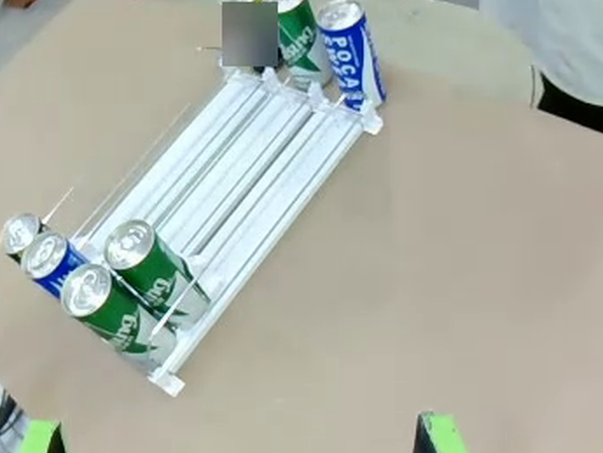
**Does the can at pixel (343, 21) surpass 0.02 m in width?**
yes

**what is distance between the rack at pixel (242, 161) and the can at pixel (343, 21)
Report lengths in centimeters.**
It's about 20.6 cm.

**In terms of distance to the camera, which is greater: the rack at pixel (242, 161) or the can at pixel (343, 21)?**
My answer is the rack.

